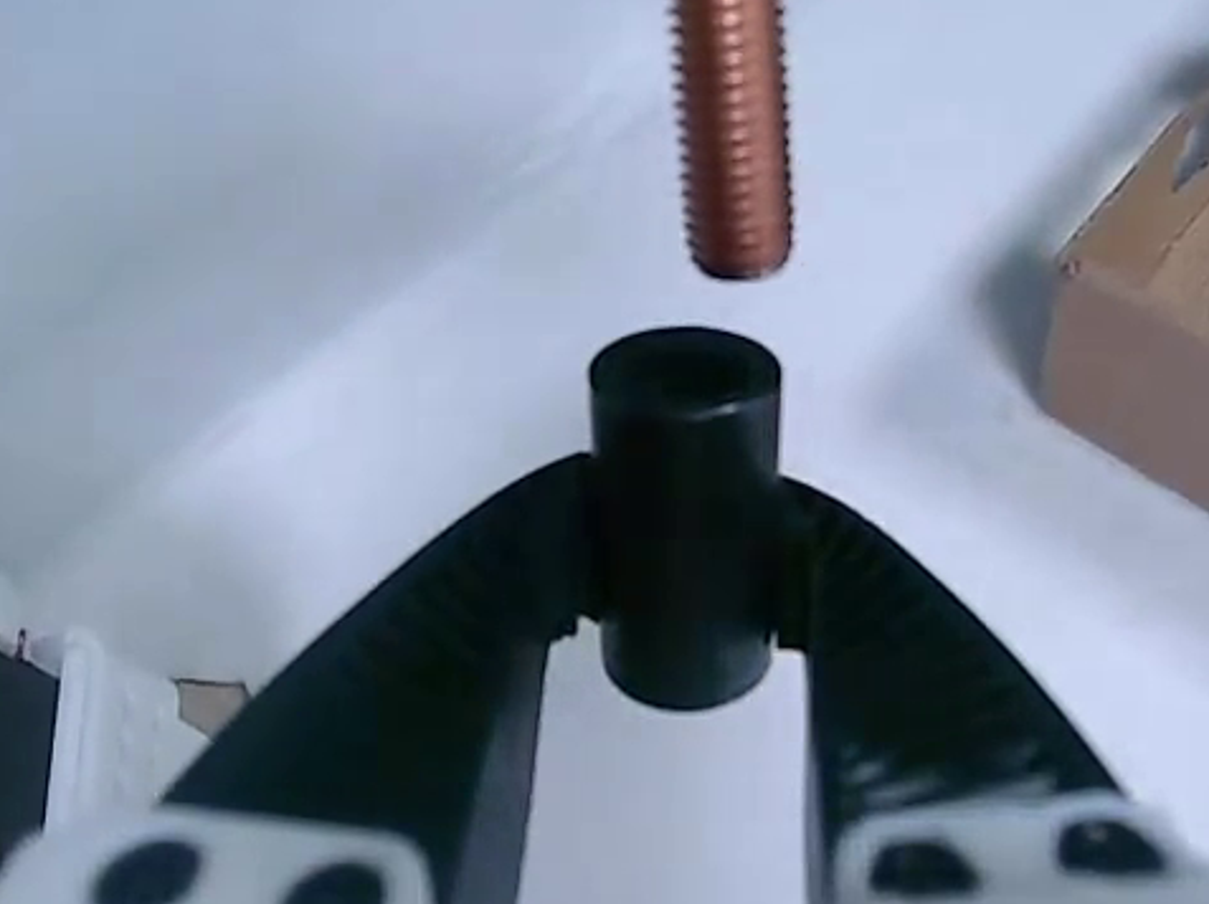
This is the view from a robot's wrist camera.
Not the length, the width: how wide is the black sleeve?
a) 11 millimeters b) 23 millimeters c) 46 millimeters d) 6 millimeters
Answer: b
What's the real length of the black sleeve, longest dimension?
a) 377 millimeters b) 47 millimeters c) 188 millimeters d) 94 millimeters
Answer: b
